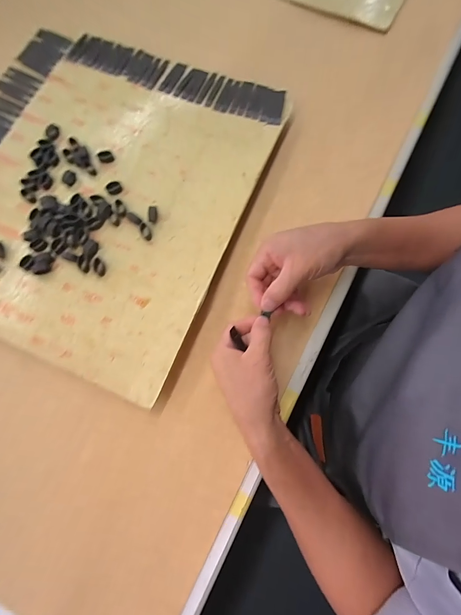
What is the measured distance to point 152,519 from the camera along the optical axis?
0.32 meters

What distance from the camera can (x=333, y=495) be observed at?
297mm

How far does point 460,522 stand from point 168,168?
1.491ft

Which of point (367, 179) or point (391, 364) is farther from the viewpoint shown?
point (367, 179)

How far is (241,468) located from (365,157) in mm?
442

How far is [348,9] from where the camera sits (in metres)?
0.54

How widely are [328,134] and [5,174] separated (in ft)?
1.49

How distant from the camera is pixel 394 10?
1.823ft

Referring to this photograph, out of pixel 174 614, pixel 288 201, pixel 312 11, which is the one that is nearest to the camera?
pixel 174 614

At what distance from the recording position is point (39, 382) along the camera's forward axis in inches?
13.98

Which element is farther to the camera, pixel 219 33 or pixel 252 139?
pixel 219 33

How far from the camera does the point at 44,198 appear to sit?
0.40 meters

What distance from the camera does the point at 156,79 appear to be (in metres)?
0.46

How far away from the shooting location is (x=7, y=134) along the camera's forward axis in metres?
0.44

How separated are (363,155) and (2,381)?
558mm

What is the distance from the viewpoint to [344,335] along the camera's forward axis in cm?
52.3

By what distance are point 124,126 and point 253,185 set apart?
0.670ft

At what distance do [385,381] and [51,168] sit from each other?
479mm

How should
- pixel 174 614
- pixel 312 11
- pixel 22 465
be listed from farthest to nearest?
pixel 312 11 > pixel 22 465 > pixel 174 614

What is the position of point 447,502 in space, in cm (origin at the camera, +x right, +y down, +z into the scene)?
(13.4, 12.1, 18.3)

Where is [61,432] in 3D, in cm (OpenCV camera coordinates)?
(-19.7, 14.7, 34.4)

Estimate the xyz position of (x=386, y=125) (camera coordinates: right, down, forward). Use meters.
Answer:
(0.221, -0.255, 0.456)
